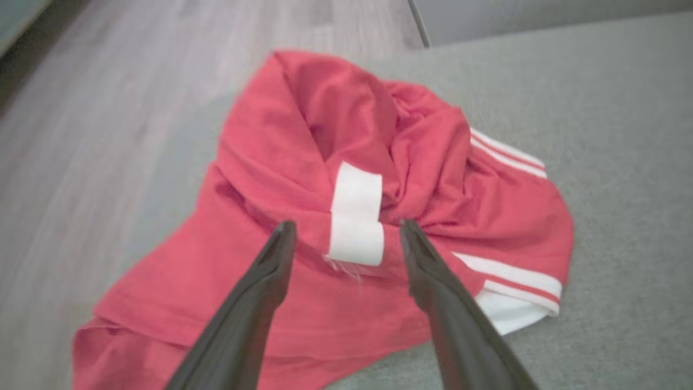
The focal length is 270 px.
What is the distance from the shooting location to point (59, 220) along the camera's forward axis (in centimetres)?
78.8

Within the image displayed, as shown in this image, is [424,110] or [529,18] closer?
[424,110]

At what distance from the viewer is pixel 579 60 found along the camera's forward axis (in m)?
0.242

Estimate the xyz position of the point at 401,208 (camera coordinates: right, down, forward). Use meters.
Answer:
(0.034, 0.001, 0.166)

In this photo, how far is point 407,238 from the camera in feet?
0.315

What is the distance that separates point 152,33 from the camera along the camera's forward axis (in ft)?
4.086

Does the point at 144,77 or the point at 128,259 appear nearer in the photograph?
the point at 128,259

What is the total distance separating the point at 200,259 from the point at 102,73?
1.558m

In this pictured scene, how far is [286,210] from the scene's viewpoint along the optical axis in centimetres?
14.7

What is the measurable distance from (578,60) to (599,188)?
0.152m

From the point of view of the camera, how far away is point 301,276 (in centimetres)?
14.7

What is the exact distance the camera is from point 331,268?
145 millimetres

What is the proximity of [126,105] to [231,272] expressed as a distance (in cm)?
122.6

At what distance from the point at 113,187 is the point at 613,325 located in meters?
1.121

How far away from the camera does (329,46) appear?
95.4 cm

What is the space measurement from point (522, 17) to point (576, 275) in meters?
0.451

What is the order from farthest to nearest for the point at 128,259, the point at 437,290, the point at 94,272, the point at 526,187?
the point at 94,272, the point at 128,259, the point at 526,187, the point at 437,290

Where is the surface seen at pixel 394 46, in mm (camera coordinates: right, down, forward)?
(163, -548, 888)

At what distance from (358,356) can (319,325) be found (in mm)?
27

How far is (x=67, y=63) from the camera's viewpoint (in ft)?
4.165

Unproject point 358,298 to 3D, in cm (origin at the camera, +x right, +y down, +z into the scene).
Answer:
(0.6, 4.9, 14.4)

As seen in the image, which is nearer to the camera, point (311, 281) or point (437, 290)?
point (437, 290)

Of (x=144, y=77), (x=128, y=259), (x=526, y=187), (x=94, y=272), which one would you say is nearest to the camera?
(x=526, y=187)
